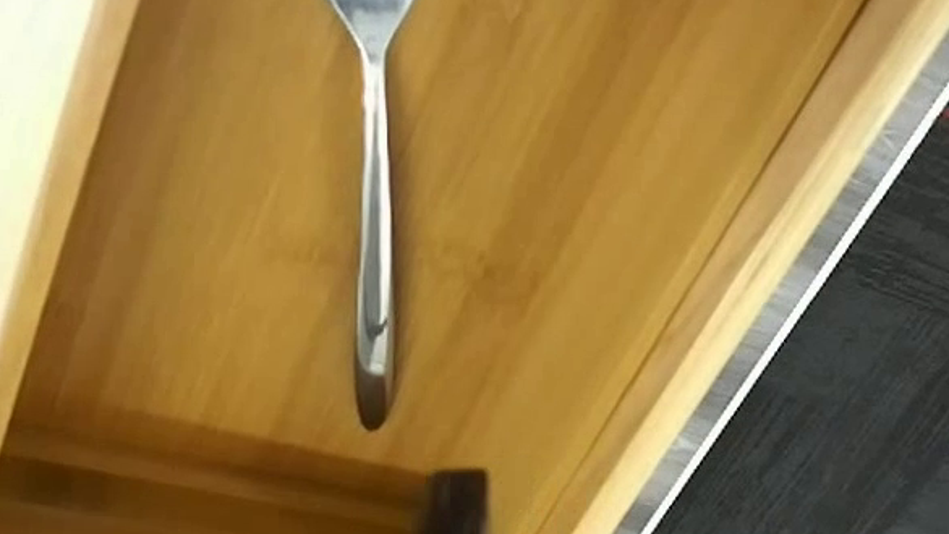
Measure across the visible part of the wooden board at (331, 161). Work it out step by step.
Actual size ≈ 15.9 cm
Endpoints: (76, 90), (713, 269)
Apparent size = √((713 - 76)² + (269 - 90)²) = 662 px
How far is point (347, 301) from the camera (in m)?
0.359
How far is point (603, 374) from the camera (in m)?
0.341
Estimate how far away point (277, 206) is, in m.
0.335
